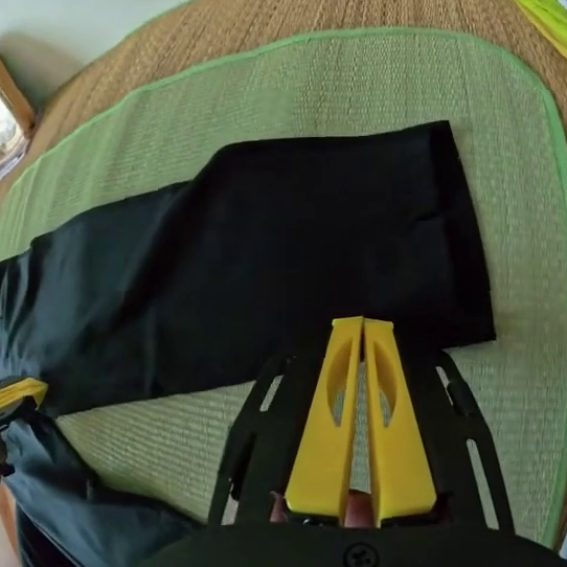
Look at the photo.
Input: Is the surface at <429, 472> or is the surface at <223, 410> the farther one from the camera?
Output: the surface at <223, 410>
Input: If I'm looking through this camera, how far away is the surface at <433, 335>?
Output: ~5.7in
Input: Please estimate how far the surface at <529, 134> lies from the surface at <429, 472>.
Output: ~8.9in
Input: What depth does the camera see the surface at <219, 88> at?
Output: ~10.5in
